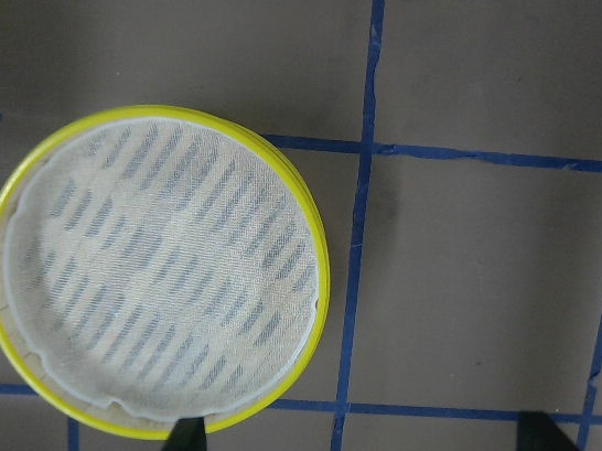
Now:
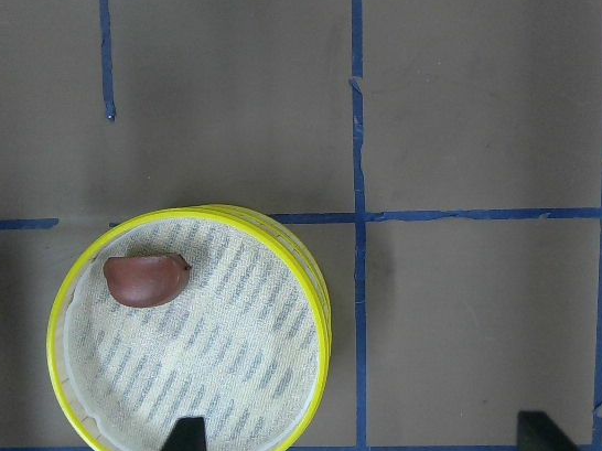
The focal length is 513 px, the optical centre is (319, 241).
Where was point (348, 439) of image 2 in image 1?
[328, 393]
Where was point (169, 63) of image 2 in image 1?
out of view
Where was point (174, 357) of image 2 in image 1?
[141, 290]
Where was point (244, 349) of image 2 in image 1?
[225, 287]
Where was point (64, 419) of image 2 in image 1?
[0, 353]
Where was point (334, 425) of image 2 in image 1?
[313, 377]
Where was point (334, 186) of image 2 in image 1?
[340, 108]
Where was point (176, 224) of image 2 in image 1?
[154, 128]
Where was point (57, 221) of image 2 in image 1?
[0, 116]
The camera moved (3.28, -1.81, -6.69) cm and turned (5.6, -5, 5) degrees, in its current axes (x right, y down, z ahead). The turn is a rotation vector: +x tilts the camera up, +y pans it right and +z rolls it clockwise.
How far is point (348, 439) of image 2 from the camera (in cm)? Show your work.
Same point in image 1: (328, 393)
Lens distortion: small
With the camera's turn undone = (328, 393) rotated by (-5.6, 5, -5) degrees = (390, 447)
Disparity in x = 390 - 348 = 42 px
Pixels from centre = 390 - 319 = 71 px
Depth = (focal length · move right - pixels from centre · move ahead) / disparity = (513 · 3.28 - 71 · (-6.69)) / 42 = (1682.64 - (-474.99)) / 42 = 2157.63 / 42 = 51.4 cm
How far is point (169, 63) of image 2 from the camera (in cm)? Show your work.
Same point in image 1: out of view, so can't triangulate
Estimated depth ≈ 49.5 cm
